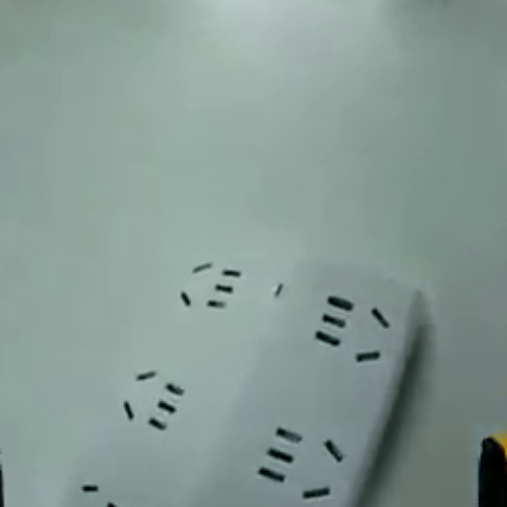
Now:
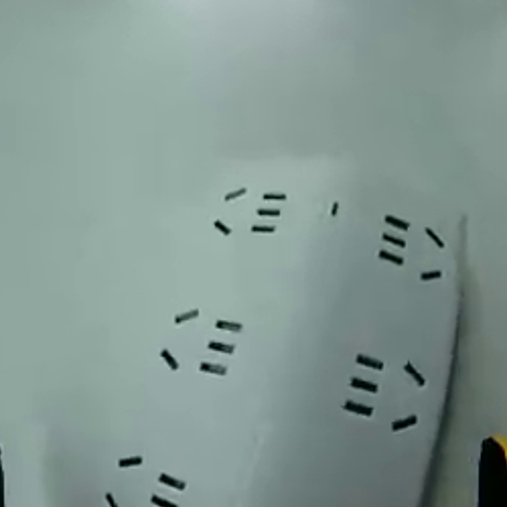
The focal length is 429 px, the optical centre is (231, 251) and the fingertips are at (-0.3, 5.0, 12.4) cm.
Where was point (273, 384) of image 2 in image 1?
[200, 445]
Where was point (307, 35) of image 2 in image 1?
[314, 86]
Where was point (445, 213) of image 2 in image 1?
[397, 294]
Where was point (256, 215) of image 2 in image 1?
[214, 290]
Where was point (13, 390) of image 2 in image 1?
[20, 412]
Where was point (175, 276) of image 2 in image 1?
[144, 340]
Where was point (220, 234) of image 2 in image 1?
[183, 304]
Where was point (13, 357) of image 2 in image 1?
[24, 389]
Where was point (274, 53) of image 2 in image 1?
[281, 108]
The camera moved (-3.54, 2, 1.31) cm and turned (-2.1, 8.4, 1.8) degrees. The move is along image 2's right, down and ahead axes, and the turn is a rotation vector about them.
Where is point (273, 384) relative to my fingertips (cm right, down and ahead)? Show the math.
Match in image 1: (200, 445)
Lens distortion: large, but it mostly cancels out here
With the camera's turn undone = (200, 445) rotated by (2.1, -8.4, -1.8) degrees = (143, 432)
Disparity in x = 143 - 273 = -130 px
Pixels from centre = 143 - 231 = -88 px
Depth = (focal length * move right - pixels from centre * move ahead) / disparity = (429 * (-3.54) - (-88) * 1.31) / (-130) = (-1518.66 - (-115.28)) / (-130) = -1403.38 / (-130) = 10.8 cm
Right of the camera ≈ 1.1 cm
Down from the camera ≈ 3.5 cm
From the fingertips = (right, down, depth) - fingertips = (1.1, 3.5, 10.8) - (-0.3, 5.0, 12.4) = (1.4, -1.5, -1.6) cm
Between the fingers? maybe
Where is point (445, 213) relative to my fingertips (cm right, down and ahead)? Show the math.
Match in image 1: (397, 294)
Lens distortion: too large to triangulate
Depth by eye ≈ 13.0 cm
Right of the camera ≈ 7.1 cm
Down from the camera ≈ -1.2 cm
From the fingertips = (right, down, depth) - fingertips = (7.1, -1.2, 13.0) - (-0.3, 5.0, 12.4) = (7.4, -6.2, 0.6) cm
Between the fingers? no
